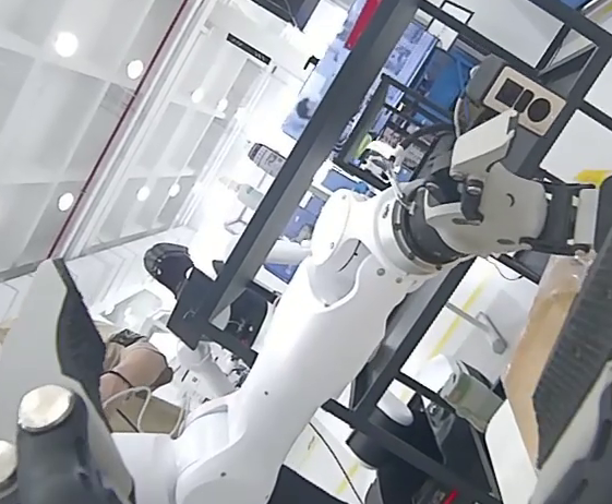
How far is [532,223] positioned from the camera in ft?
1.100

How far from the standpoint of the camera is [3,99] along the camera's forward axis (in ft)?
14.390

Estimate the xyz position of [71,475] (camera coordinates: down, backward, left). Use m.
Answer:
(0.030, -0.078, 0.032)

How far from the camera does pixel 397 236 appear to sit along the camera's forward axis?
409mm

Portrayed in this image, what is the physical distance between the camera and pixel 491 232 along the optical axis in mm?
340

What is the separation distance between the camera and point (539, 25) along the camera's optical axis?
2.846 m

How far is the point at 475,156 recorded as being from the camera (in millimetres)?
299

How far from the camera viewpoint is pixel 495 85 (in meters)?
0.355

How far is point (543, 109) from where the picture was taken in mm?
375

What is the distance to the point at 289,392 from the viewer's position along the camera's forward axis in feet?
1.629

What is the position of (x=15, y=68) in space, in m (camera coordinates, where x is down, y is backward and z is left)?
(-1.459, -4.317, 2.355)
